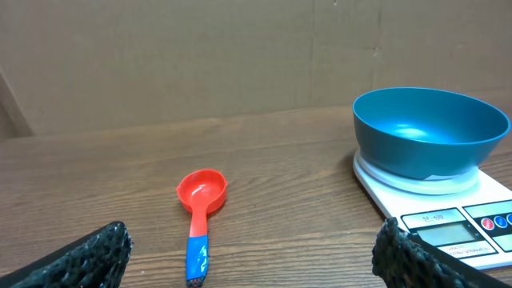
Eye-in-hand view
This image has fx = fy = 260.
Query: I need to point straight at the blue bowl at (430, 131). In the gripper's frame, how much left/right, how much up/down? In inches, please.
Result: 10.1 in right, 3.1 in down
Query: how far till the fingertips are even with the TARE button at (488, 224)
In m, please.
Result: ~0.136 m
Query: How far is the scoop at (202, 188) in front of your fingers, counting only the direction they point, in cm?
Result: ~23.2 cm
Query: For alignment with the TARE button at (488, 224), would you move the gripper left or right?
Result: right
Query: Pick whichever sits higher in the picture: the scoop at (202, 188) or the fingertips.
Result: the scoop at (202, 188)
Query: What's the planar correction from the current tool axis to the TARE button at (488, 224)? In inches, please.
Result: 9.6 in right, 4.8 in down
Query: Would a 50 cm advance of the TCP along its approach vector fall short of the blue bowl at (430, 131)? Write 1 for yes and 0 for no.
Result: 0
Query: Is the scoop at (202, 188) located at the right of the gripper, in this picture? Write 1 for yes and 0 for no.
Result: 0
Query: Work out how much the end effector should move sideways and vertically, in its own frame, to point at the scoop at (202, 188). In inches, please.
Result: 3.0 in left, 5.7 in down
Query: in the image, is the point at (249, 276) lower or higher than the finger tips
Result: lower
